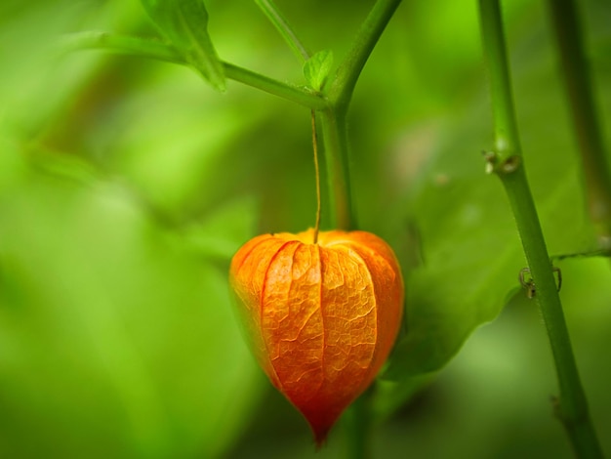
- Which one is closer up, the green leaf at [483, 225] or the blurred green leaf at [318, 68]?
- the blurred green leaf
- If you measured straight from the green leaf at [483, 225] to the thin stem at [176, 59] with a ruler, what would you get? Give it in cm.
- 12.0 centimetres
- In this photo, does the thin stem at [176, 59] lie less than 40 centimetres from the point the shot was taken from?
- yes
